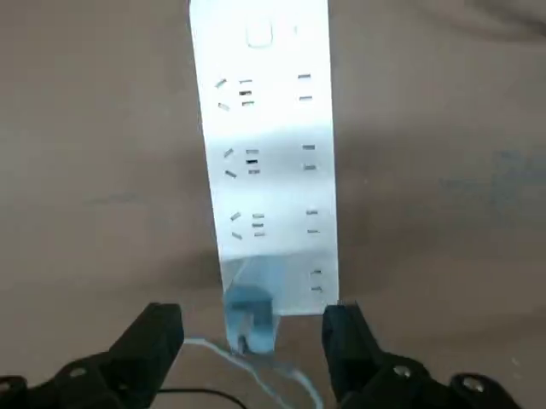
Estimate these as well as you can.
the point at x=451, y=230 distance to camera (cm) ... 23.6
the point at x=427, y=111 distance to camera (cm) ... 21.7
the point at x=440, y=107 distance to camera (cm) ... 21.6
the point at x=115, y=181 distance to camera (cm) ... 23.7
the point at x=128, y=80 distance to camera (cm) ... 22.0
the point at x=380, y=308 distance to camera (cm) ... 25.3
